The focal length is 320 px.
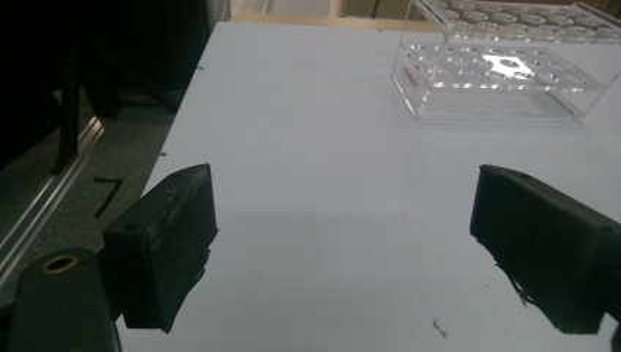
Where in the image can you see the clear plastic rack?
(506, 62)

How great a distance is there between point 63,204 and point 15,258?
19.0 cm

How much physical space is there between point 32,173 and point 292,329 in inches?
51.17

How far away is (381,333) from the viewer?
139 millimetres

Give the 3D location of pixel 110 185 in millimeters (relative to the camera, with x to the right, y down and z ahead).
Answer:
(-662, 31, 1049)

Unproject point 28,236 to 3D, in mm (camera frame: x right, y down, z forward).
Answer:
(-796, 172, 892)

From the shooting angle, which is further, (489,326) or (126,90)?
(126,90)

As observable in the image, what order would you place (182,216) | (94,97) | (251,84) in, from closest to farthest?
(182,216) < (251,84) < (94,97)

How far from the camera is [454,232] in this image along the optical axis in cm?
18.3

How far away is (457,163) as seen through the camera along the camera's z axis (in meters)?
0.228

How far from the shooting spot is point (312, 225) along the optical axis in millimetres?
179

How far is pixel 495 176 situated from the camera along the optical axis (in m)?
0.091

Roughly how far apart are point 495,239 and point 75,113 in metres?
1.314

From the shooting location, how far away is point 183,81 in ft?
4.435

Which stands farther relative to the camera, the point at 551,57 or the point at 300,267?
the point at 551,57

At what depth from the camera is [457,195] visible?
0.204m

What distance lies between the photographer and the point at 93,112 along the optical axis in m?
1.307

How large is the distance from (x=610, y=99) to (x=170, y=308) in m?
0.426
